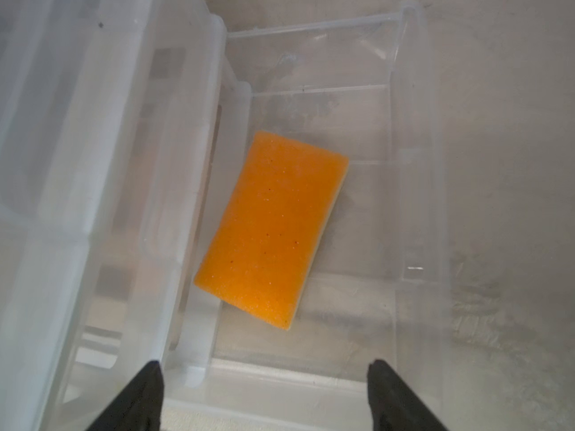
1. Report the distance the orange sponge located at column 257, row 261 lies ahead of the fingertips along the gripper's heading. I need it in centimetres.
10.6 centimetres
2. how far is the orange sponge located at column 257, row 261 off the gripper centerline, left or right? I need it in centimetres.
Left 0.7 centimetres
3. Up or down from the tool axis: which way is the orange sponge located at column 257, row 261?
Down
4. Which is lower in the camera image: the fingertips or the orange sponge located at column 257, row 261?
The fingertips
